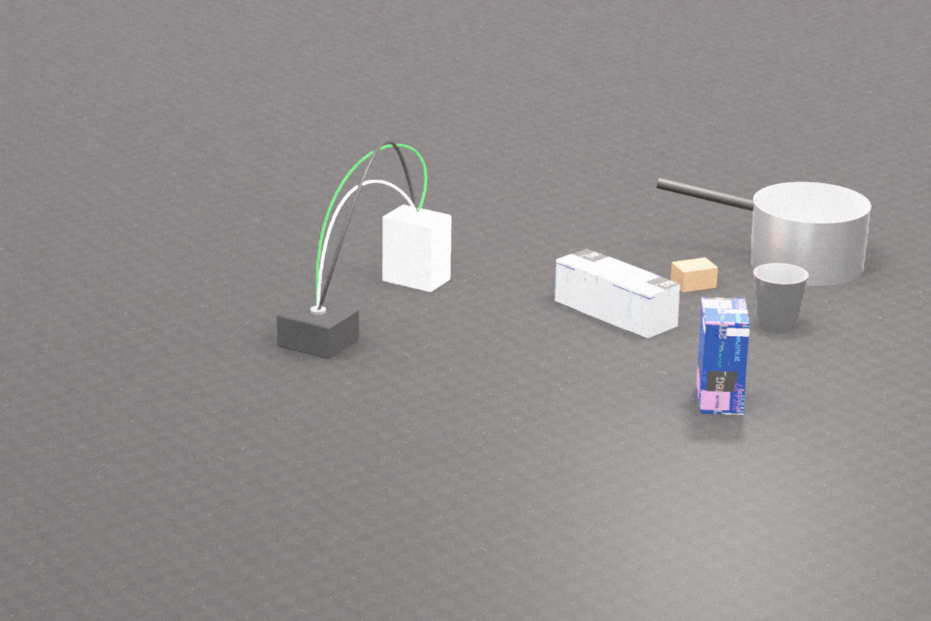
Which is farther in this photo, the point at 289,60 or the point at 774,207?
the point at 289,60

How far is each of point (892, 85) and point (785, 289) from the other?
1399 mm

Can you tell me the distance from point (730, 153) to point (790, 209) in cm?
49.1

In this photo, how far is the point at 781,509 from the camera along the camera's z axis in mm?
3365

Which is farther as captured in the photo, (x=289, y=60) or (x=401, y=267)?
(x=289, y=60)

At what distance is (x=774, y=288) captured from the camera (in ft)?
12.74

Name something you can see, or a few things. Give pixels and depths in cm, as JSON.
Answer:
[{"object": "box", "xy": [722, 355], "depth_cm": 360.6}, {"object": "cup", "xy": [779, 296], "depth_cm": 389.0}]

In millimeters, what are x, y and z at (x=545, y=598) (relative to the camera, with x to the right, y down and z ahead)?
(103, 370, 3128)

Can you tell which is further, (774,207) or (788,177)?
(788,177)

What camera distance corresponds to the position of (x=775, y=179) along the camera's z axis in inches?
181.11

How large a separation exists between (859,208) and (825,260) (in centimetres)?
15.9

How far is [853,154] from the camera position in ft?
15.54

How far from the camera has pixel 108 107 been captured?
4927mm

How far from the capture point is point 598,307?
3.96 m

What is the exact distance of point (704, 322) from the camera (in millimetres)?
3606

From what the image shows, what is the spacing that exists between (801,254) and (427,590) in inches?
48.15

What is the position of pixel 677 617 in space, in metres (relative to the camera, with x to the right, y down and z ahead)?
(0.269, 0.391, 3.088)

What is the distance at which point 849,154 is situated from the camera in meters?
4.74
